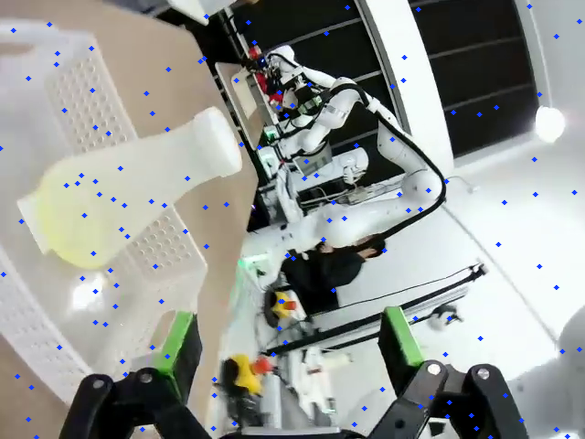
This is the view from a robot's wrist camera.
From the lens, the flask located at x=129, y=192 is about 0.23 metres away.
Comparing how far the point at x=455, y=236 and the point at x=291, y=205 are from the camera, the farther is the point at x=455, y=236.
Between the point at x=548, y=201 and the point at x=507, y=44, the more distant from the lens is the point at x=507, y=44.
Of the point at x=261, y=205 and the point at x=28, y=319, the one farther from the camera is the point at x=261, y=205.
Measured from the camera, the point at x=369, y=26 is 3.83 metres away.
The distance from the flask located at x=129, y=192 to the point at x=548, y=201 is 4.65 metres.
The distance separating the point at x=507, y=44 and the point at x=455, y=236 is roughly 3.40 metres.
